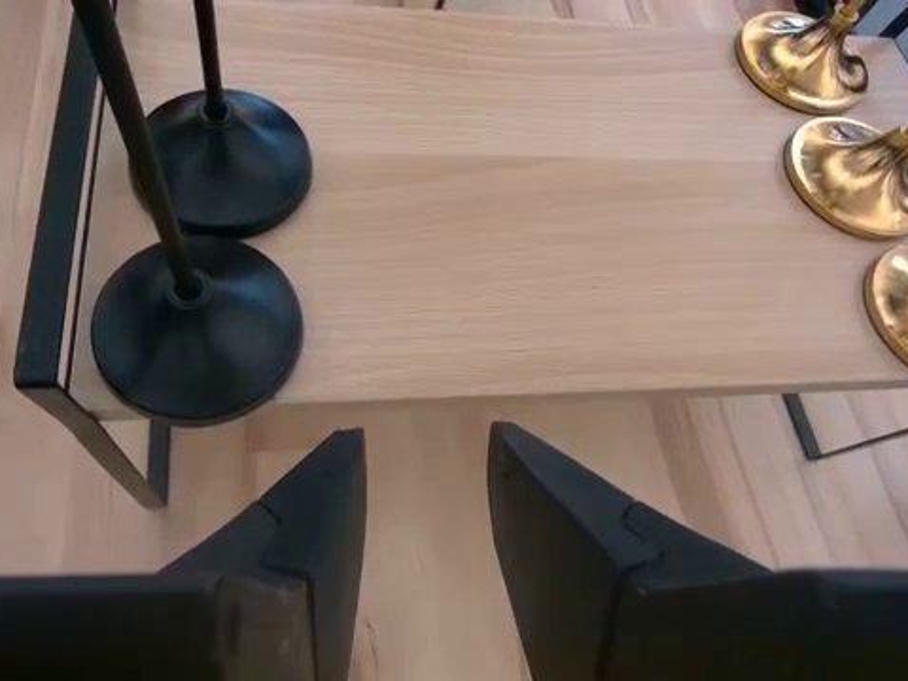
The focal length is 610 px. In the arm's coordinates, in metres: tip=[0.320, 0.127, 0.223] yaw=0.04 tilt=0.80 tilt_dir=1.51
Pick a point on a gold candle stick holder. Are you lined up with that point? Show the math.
Gold candle stick holder: at (799, 63)
Where the gripper would land if it went straight down: (382, 526)
Error right in the image ~ 0.206 m
Error up in the image ~ 0.220 m
Image right, in the arm's axes = (cos(yaw), sin(yaw)) = (cos(0.04), sin(0.04)) = (0.999, 0.040)
Image up, in the arm's axes = (-sin(yaw), cos(yaw)) = (-0.040, 0.999)
Move = error right * image right + error up * image up = 0.206 * (0.999, 0.040) + 0.220 * (-0.040, 0.999) = (0.197, 0.228) m
Target = tip + move = (0.320, 0.127) + (0.197, 0.228) = (0.517, 0.355) m
Distance to move = sqrt(0.197**2 + 0.228**2) = 0.301 m
Lined up (within 0.02 m)? 0.301 >= 0.02, so no
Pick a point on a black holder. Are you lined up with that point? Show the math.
Black holder: at (197, 328)
Where the gripper would land if it went straight down: (382, 526)
Error right in the image ~ -0.059 m
Error up in the image ~ 0.053 m
Image right, in the arm's axes = (cos(yaw), sin(yaw)) = (cos(0.04), sin(0.04)) = (0.999, 0.040)
Image up, in the arm's axes = (-sin(yaw), cos(yaw)) = (-0.040, 0.999)
Move = error right * image right + error up * image up = -0.059 * (0.999, 0.040) + 0.053 * (-0.040, 0.999) = (-0.061, 0.051) m
Target = tip + move = (0.320, 0.127) + (-0.061, 0.051) = (0.259, 0.178) m
Distance to move = sqrt((-0.061)**2 + 0.051**2) = 0.080 m
Lined up (within 0.02 m)? 0.080 >= 0.02, so no
